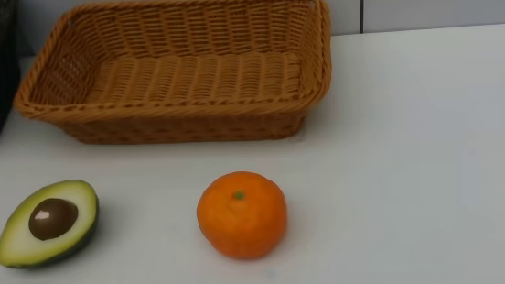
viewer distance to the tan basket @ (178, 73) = 654mm
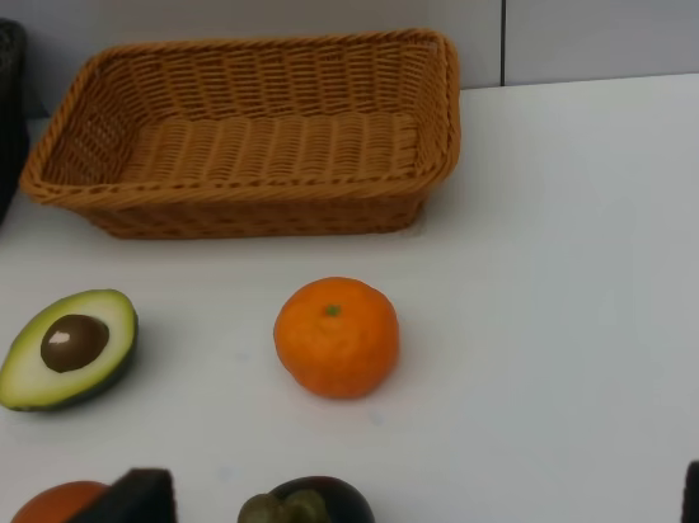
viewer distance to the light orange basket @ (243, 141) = 656mm
